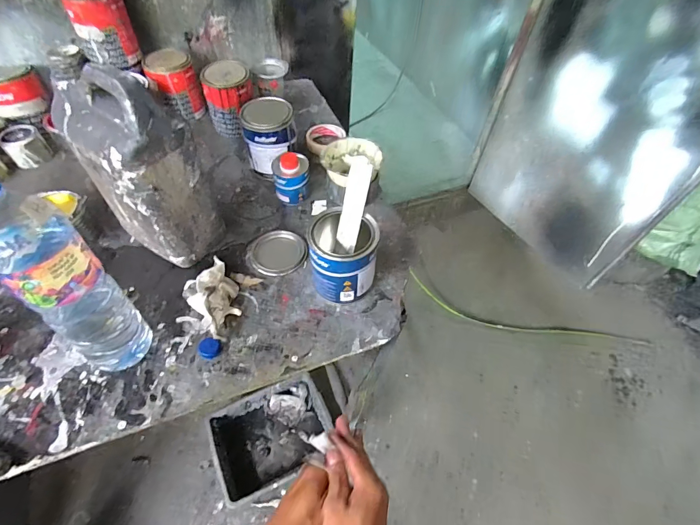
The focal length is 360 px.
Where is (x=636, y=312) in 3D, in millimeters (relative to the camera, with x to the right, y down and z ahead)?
(1417, 247, 1801)

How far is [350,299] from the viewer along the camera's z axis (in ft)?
1.977

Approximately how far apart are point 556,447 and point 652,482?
31.9cm

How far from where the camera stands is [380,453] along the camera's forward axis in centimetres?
134.2

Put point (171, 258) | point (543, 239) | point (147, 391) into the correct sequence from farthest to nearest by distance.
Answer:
point (543, 239), point (171, 258), point (147, 391)

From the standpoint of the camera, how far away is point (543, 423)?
1.443 metres

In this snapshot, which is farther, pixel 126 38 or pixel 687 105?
pixel 687 105

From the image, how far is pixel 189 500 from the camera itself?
4.004 feet

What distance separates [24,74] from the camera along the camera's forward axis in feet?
2.651

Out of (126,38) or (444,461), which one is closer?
(126,38)

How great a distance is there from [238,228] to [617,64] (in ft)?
3.912

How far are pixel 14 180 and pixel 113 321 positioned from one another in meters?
0.553

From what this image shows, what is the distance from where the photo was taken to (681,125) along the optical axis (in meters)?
1.002

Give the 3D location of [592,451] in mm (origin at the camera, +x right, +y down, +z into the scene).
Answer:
(921, 716, 1381)

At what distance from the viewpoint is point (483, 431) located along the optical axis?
1400mm

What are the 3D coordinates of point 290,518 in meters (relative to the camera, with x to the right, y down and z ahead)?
(-0.057, 0.245, 0.349)

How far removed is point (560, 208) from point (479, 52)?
0.999m

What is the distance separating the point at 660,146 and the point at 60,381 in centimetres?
151.5

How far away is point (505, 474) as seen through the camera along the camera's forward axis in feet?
4.287

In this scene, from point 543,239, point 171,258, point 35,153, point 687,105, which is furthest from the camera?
point 543,239

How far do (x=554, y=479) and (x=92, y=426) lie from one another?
1.475 metres

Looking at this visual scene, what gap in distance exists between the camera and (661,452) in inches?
53.58

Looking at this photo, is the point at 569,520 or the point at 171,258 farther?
the point at 569,520
